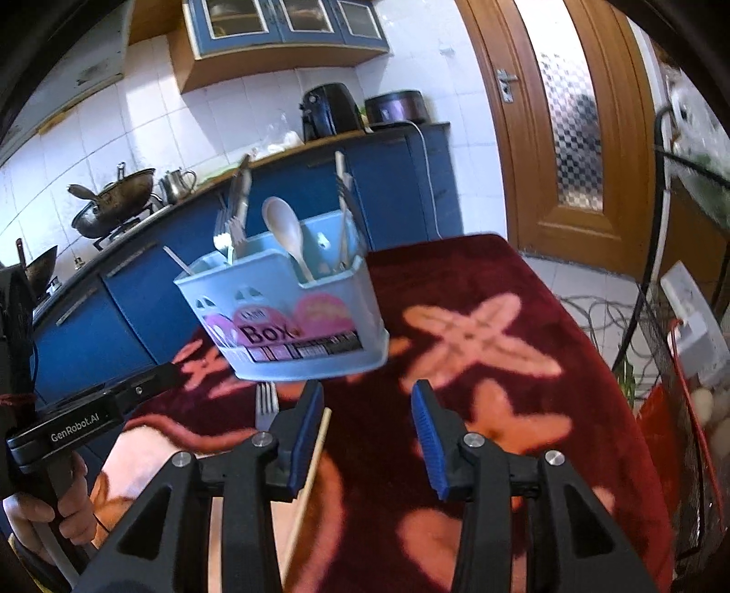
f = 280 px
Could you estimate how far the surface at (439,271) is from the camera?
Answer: 38.6 cm.
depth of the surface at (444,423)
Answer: 8.8 cm.
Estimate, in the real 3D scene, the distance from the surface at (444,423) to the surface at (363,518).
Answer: 11.2 cm.
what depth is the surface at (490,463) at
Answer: 6.5 cm.
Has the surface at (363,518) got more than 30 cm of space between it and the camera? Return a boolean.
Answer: False
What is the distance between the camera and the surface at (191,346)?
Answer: 40.8 cm.
